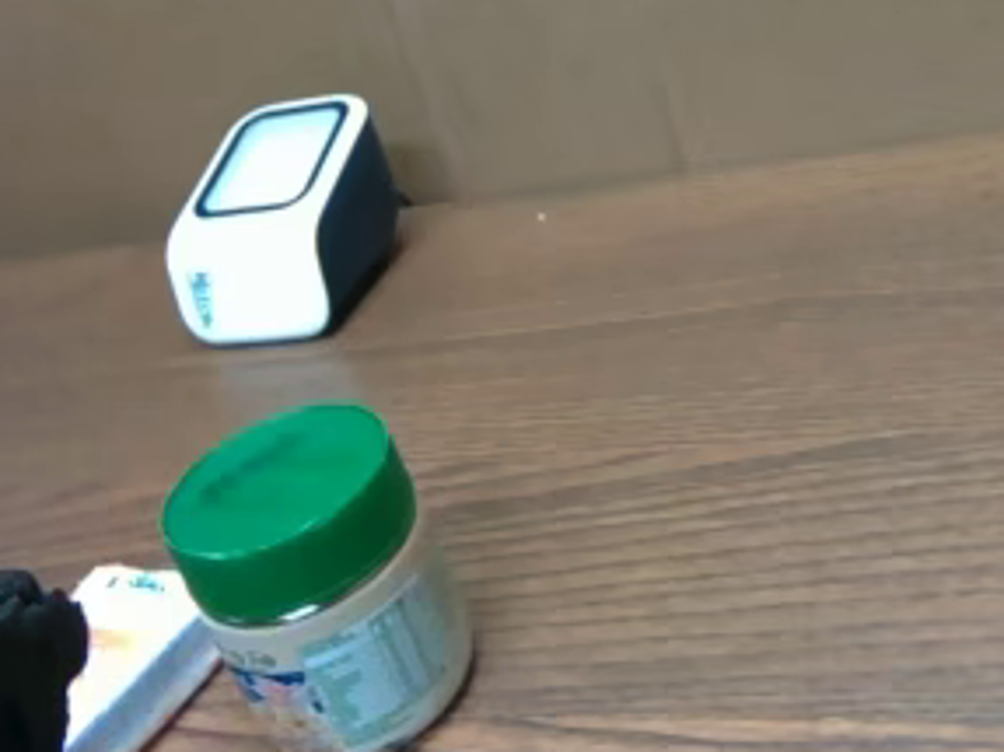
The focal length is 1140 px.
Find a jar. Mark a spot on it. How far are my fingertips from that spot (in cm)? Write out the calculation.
Where the fingertips would meet: pixel (655, 635), depth ≈ 9.5 cm
Jar: pixel (299, 540), depth ≈ 29.1 cm
Ahead = object depth - fingertip depth = 29.1 - 9.5 = 19.6 cm
Right of the fingertips ≈ -9.2 cm
Down from the fingertips ≈ 4.8 cm
Distance = sqrt(ahead^2 + right^2 + down^2) = sqrt(19.6^2 + (-9.2)^2 + 4.8^2) = 22.2 cm
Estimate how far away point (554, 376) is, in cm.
49.3
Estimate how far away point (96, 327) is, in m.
0.660
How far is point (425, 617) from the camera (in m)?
0.321
